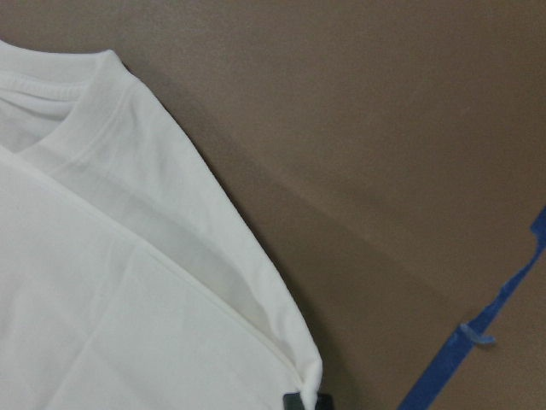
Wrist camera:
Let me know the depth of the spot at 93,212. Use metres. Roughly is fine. 0.21 m
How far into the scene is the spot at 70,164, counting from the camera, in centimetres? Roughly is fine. 22 cm
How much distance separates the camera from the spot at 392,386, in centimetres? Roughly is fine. 18 cm
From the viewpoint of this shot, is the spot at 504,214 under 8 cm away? no
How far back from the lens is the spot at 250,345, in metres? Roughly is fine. 0.18 m
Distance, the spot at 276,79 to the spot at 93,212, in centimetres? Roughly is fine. 12 cm
